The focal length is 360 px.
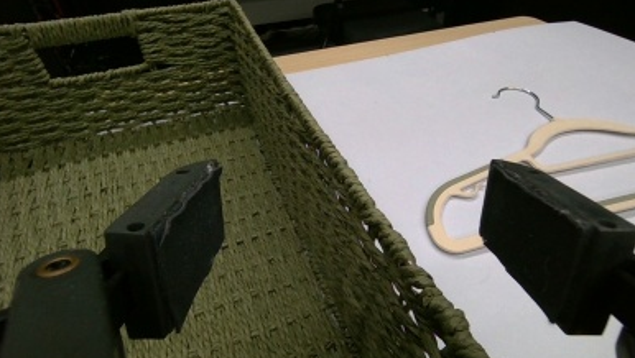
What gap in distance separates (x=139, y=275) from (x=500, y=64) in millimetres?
557

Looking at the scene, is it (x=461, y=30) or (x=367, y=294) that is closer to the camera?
(x=367, y=294)

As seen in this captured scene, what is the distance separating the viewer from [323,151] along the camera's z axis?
17.1cm

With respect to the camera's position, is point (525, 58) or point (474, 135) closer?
point (474, 135)

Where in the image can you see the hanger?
[550,165]

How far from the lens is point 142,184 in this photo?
31.8 cm

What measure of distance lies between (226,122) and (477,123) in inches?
10.93

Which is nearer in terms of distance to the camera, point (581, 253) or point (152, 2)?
point (581, 253)

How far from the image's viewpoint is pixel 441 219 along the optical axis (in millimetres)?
291

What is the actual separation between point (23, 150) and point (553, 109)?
0.57 meters

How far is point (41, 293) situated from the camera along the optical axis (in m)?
0.06

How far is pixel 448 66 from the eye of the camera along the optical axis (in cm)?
50.0

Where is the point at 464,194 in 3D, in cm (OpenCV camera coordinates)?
(13.1, 1.4, 31.1)

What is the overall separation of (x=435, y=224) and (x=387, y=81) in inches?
9.71

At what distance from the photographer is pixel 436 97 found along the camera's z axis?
0.44 meters

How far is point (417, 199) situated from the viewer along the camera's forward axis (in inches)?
12.14

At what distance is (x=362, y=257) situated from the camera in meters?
0.15

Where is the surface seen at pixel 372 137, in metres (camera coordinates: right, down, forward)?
(0.059, -0.044, 0.377)
